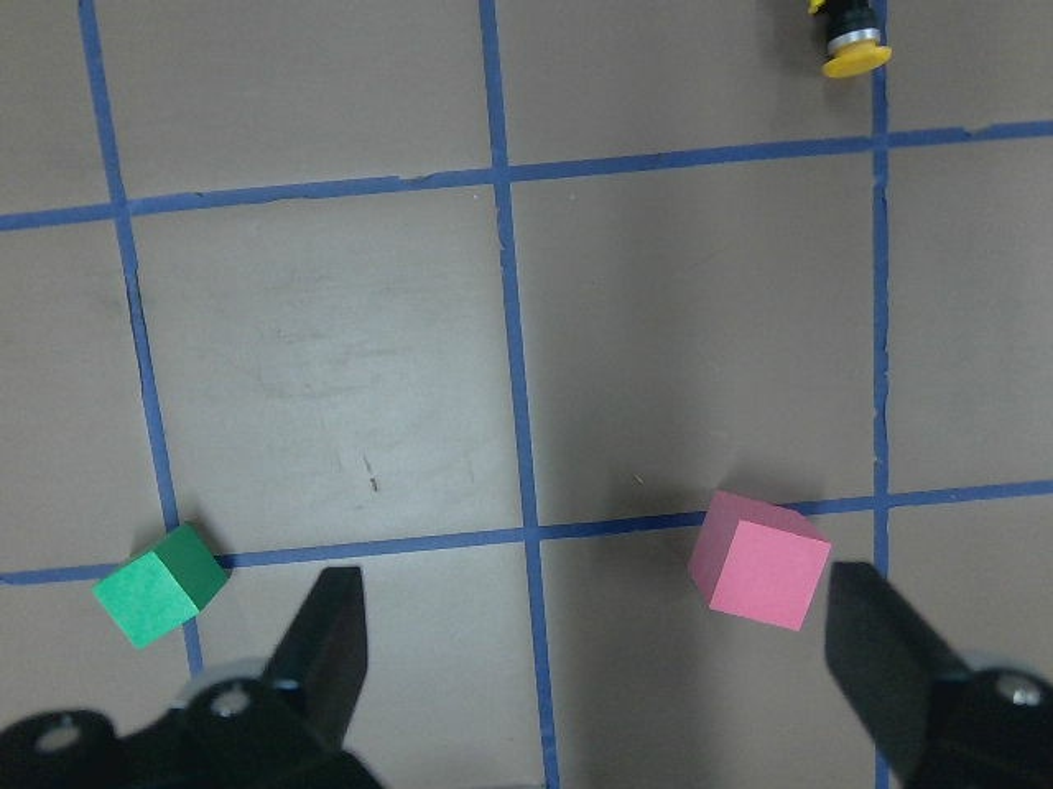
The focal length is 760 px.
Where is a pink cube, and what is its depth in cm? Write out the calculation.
Position in the image: (759, 559)
Endpoints: (698, 541), (817, 581)
Span in the image = √((817 - 698)² + (581 - 541)²) = 126 px
Real span ≈ 7.7 cm
Depth = focal length · real span / span in the image = 760 · 7.7 / 126 = 46.4 cm
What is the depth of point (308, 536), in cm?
52.0
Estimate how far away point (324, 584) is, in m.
0.13
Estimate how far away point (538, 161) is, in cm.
48.3
